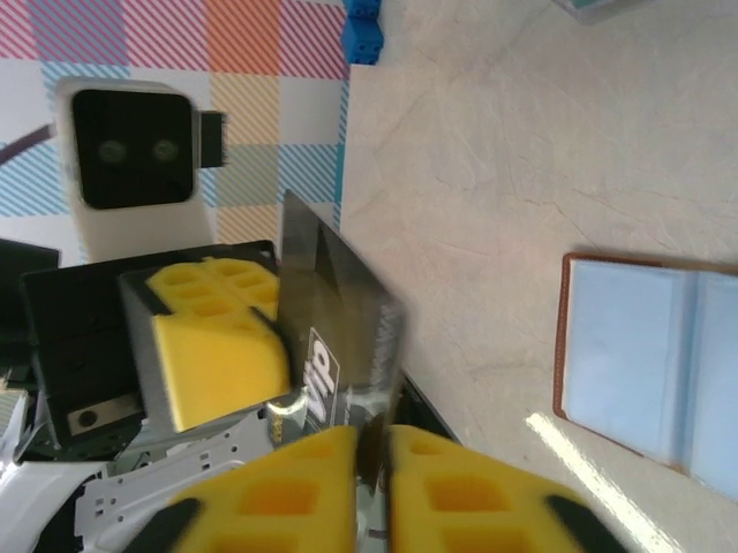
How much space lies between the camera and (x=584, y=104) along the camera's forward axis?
254 mm

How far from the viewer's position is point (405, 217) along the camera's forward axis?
1.525ft

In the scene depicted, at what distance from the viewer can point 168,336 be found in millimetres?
123

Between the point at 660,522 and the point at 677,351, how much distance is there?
10.0cm

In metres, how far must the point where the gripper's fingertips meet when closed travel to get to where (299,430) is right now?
0.035

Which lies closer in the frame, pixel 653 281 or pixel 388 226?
pixel 653 281

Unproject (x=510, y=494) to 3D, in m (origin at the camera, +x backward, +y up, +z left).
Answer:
(-0.062, -0.030, -0.020)

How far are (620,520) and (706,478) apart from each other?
7.5 centimetres

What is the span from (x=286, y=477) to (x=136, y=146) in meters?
0.139

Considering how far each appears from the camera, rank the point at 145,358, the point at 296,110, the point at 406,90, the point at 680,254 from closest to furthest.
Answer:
the point at 145,358 → the point at 680,254 → the point at 406,90 → the point at 296,110

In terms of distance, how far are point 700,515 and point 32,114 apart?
2.201 feet

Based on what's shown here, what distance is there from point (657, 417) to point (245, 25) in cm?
57.0

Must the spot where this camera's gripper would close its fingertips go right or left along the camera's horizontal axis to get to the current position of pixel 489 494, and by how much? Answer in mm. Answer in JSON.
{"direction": "right", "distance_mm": 17}

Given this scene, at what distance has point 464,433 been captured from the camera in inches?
15.96

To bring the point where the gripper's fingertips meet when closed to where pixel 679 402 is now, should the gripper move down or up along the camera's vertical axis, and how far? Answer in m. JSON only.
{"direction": "down", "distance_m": 0.023}

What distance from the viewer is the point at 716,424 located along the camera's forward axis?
19.6cm

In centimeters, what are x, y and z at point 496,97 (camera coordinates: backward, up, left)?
(-31.9, 12.8, -9.4)

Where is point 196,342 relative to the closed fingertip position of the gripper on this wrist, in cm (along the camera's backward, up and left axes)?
(-3.0, 1.7, 4.7)

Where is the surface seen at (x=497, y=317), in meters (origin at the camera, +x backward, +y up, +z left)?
(-0.345, -0.030, -0.102)

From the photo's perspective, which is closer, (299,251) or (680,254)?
(299,251)

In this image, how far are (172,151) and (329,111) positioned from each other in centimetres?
49.5

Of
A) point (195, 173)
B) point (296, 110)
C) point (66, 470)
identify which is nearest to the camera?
point (195, 173)

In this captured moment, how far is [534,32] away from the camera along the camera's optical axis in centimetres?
28.1

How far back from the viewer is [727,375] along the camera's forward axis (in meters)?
0.191

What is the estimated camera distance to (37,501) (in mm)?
309

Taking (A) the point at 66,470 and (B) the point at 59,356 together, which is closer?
(B) the point at 59,356

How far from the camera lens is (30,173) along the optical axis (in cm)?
52.0
